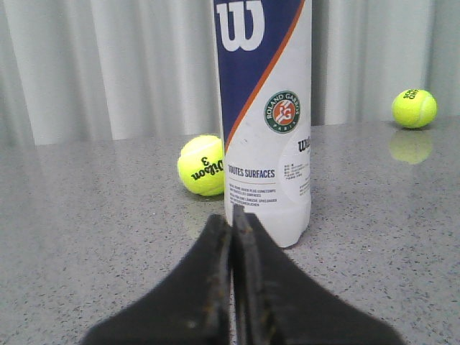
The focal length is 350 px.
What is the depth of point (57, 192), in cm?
44.1
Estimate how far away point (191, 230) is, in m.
0.331
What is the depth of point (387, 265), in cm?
26.3
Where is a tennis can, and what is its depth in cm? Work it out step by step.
Pixel: (264, 115)
Endpoints: (221, 124), (310, 124)
Size in the image = 310 - 221 = 89 px
Real size: about 6.8 cm
Depth = focal length * real size / size in the image = 350 * 6.8 / 89 = 26.7 cm
